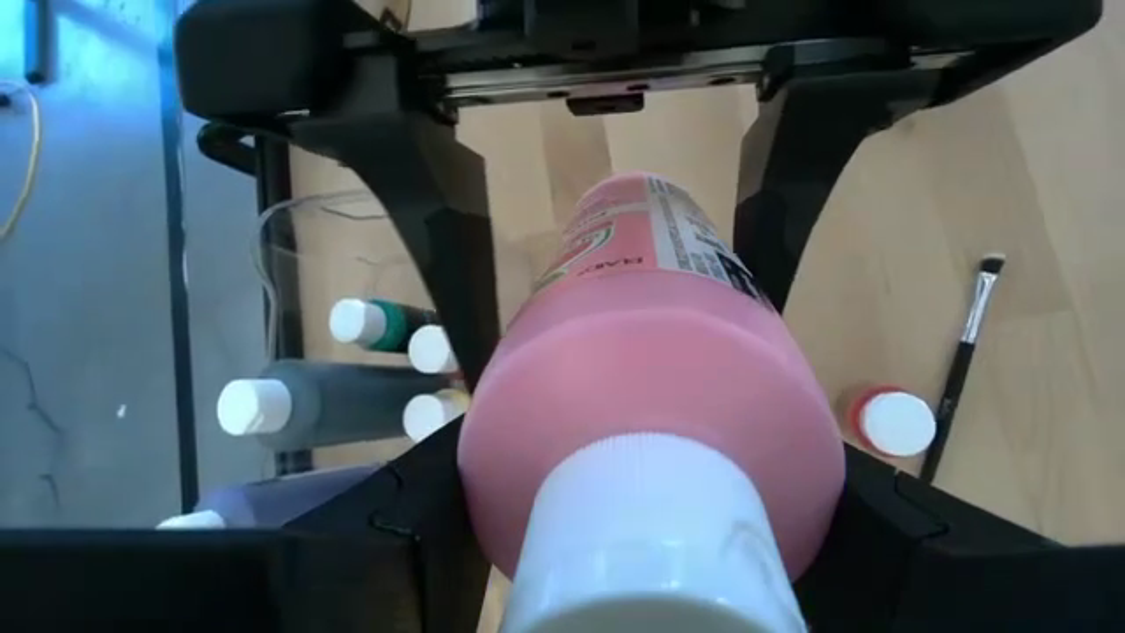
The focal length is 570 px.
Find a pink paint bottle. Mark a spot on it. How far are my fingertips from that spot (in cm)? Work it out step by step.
Where the fingertips would meet: at (620, 421), depth ≈ 11.0 cm
Pink paint bottle: at (651, 458), depth ≈ 5.7 cm
Ahead = object depth - fingertip depth = 5.7 - 11.0 = -5.3 cm
Right of the fingertips ≈ -0.2 cm
Down from the fingertips ≈ -0.5 cm
Distance = √(ahead² + right² + down²) = √((-5.3)² + (-0.2)² + (-0.5)²) = 5.3 cm
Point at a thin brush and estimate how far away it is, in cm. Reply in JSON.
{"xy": [990, 269], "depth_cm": 31.3}
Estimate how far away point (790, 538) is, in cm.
6.8
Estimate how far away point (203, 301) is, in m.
1.682
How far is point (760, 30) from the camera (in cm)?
12.2
